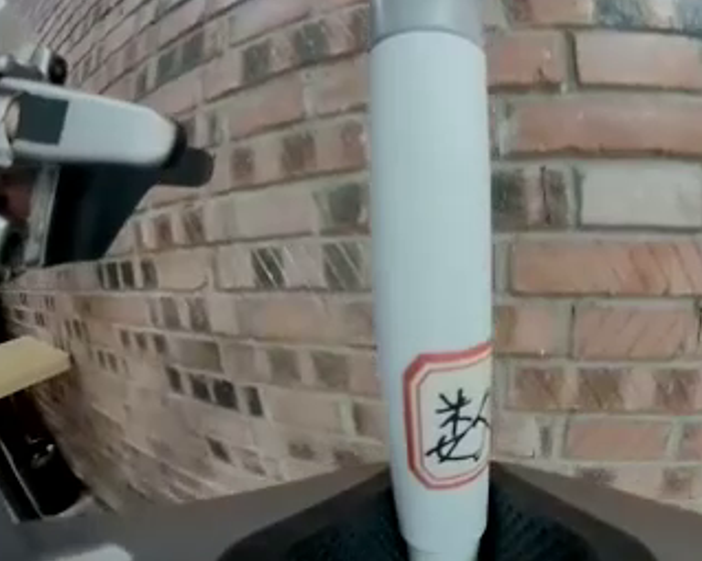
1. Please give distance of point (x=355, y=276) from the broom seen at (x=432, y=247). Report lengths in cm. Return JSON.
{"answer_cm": 27.9}
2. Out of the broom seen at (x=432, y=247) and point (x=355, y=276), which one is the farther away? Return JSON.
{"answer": "point (x=355, y=276)"}
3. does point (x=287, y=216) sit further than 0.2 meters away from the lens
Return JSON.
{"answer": true}
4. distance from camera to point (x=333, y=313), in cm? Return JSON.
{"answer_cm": 36.2}
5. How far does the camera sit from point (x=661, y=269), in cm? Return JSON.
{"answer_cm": 19.8}
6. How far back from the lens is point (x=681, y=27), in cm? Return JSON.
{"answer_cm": 15.2}
